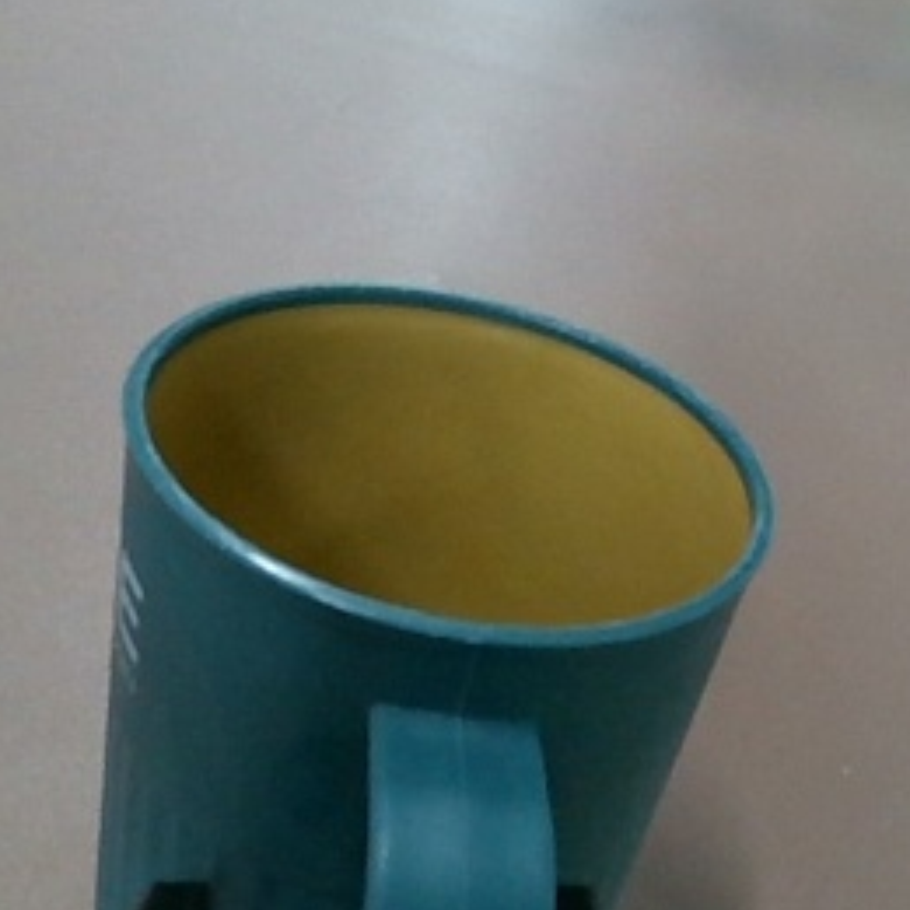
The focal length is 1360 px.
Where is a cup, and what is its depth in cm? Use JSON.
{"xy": [439, 547], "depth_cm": 21.2}
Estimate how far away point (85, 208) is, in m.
0.443
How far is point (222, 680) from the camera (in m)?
0.142
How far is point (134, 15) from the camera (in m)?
0.656
